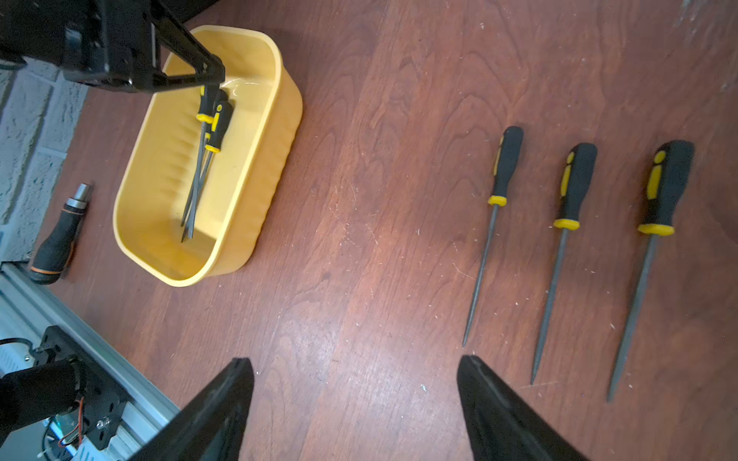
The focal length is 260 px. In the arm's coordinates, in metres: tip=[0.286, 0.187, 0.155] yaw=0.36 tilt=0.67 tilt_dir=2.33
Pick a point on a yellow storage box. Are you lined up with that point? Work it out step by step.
Yellow storage box: pixel (247, 165)
Where the gripper would land if it went straight down: (408, 312)
Error right in the image ≈ -0.133 m
Error up in the image ≈ 0.122 m
Image right, in the arm's axes = (cos(yaw), sin(yaw)) = (cos(0.36), sin(0.36)) = (0.936, 0.352)
Image up, in the arm's axes = (-sin(yaw), cos(yaw)) = (-0.352, 0.936)
Move = error right * image right + error up * image up = -0.133 * (0.936, 0.352) + 0.122 * (-0.352, 0.936) = (-0.167, 0.067) m
New position = tip + move = (0.286, 0.187) + (-0.167, 0.067) = (0.119, 0.254) m
Distance to move = sqrt((-0.167)^2 + 0.067^2) = 0.180 m
Lined up (within 0.02 m)? 0.180 >= 0.02, so no
